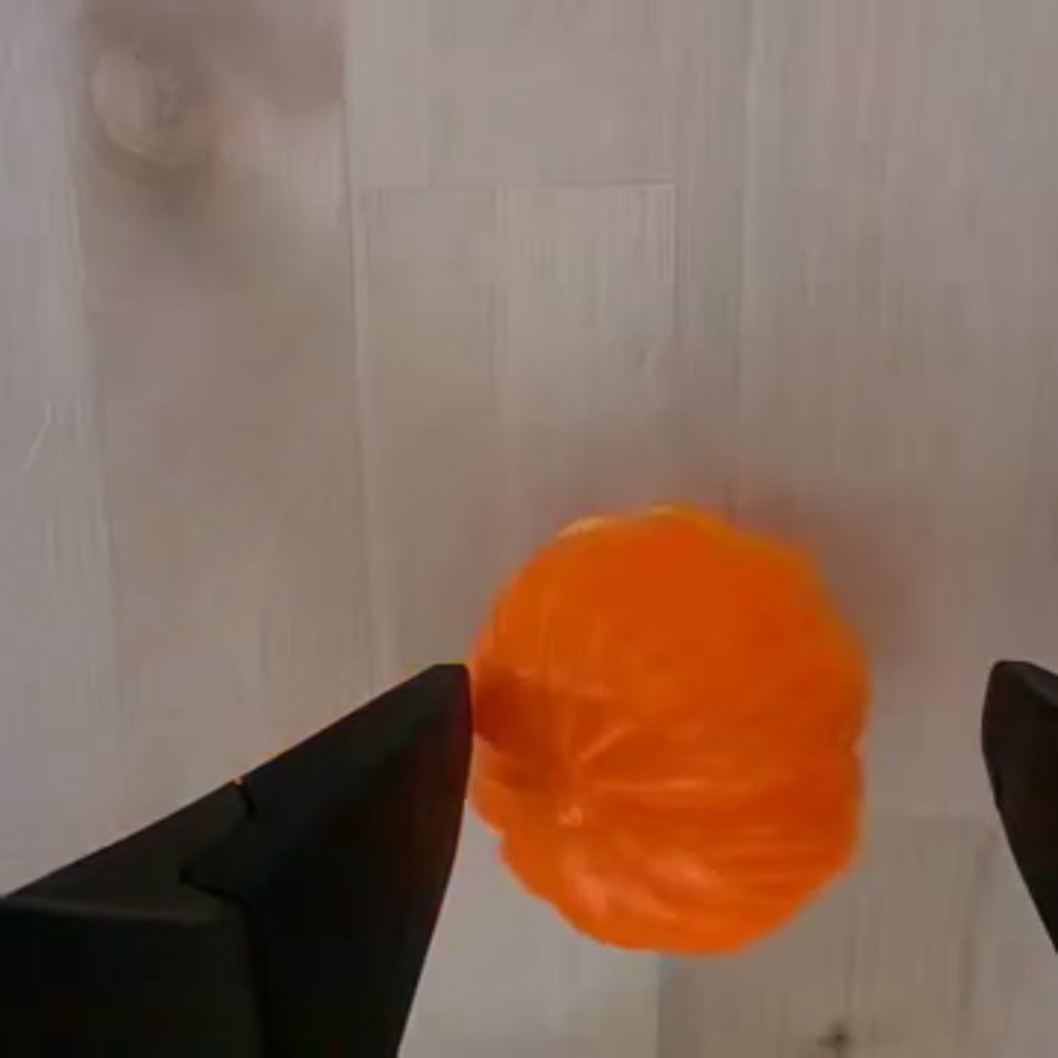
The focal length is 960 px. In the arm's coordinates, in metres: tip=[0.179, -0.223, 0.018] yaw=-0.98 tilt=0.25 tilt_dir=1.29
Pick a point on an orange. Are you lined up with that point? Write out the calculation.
Orange: pixel (668, 665)
Going straight down, the gripper lands at: (702, 704)
Error right in the image ≈ -0.002 m
Error up in the image ≈ 0.009 m
Image right, in the arm's axes = (cos(yaw), sin(yaw)) = (cos(-0.98), sin(-0.98)) = (0.557, -0.830)
Image up, in the arm's axes = (-sin(yaw), cos(yaw)) = (0.830, 0.557)
Move = error right · image right + error up · image up = -0.002 · (0.557, -0.830) + 0.009 · (0.830, 0.557) = (0.006, 0.007) m
Target = tip + move = (0.179, -0.223) + (0.006, 0.007) = (0.185, -0.216) m
Length of the move = √(0.006² + 0.007²) = 0.009 m
Lined up (within 0.02 m)? 0.009 < 0.02, so yes
